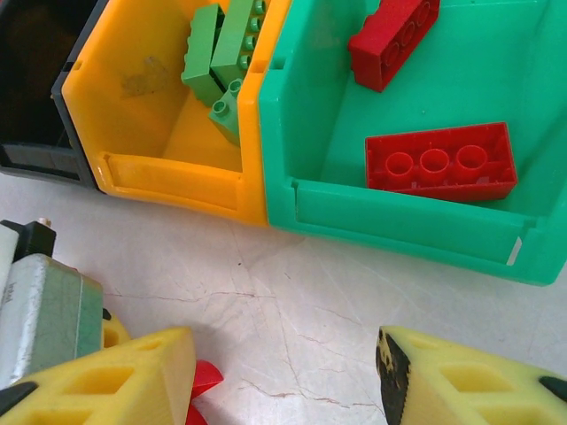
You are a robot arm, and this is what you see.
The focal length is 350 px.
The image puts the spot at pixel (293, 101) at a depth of 150 millimeters.
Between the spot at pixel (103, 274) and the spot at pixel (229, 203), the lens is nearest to the spot at pixel (229, 203).
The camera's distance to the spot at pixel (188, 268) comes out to 220 millimeters.
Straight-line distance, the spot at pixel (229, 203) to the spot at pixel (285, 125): 56 millimeters.
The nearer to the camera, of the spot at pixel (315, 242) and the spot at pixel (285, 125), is the spot at pixel (285, 125).
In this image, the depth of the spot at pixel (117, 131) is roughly 215 millimeters.
